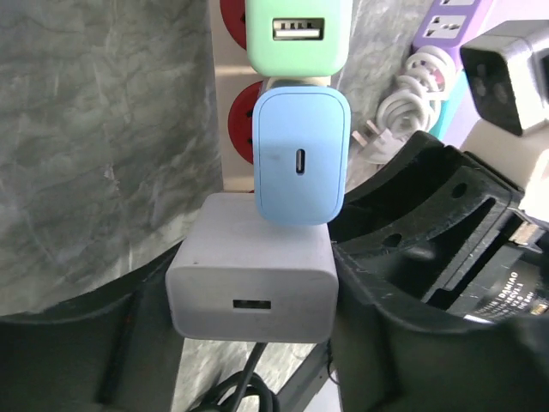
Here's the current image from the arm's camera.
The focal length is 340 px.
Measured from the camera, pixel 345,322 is 0.095 metres away.
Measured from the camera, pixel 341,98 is 0.087 metres away.
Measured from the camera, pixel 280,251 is 0.103 metres away.
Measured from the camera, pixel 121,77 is 0.124 metres away.
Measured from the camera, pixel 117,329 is 0.072 metres away.
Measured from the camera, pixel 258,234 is 0.111 metres away.
